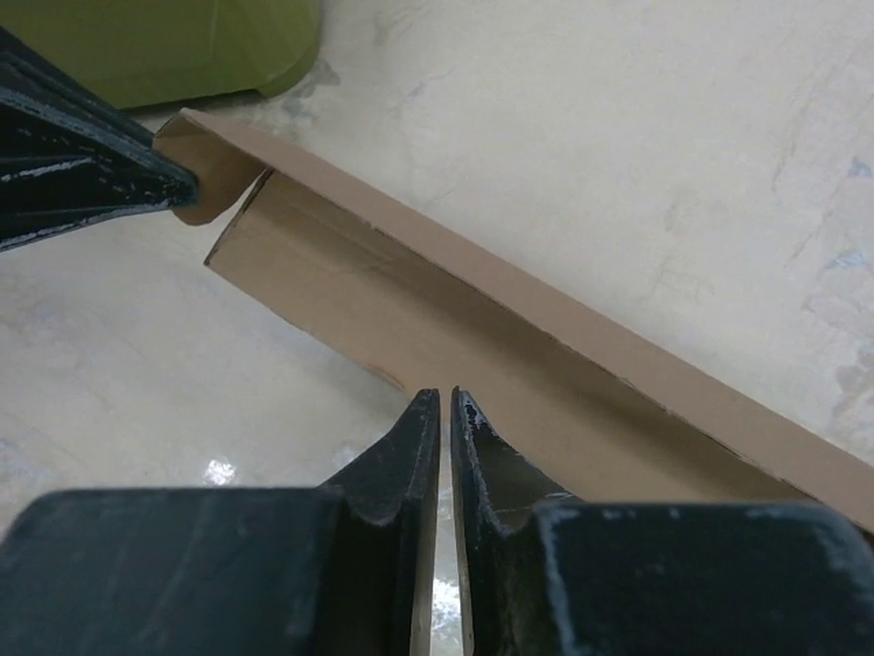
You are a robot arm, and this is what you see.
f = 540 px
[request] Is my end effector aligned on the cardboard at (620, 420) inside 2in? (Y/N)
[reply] N
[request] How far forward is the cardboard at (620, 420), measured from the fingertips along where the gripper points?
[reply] 13mm
